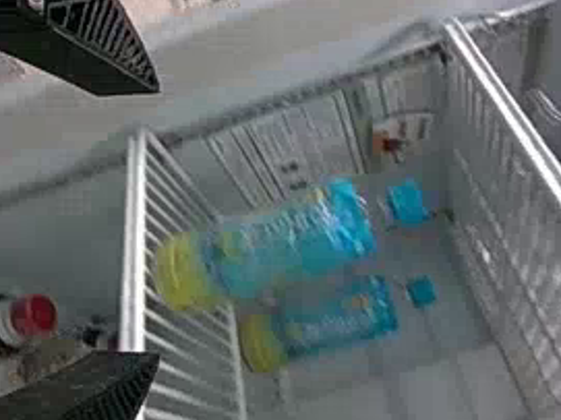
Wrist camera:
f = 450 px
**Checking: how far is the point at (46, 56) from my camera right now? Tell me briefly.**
Roughly 147mm.

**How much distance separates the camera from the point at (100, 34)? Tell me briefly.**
149mm.

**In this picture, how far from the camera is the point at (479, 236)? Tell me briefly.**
About 498mm from the camera.

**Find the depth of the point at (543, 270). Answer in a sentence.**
It's roughly 323mm from the lens.

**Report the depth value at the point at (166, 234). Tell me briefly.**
Estimated at 394mm.

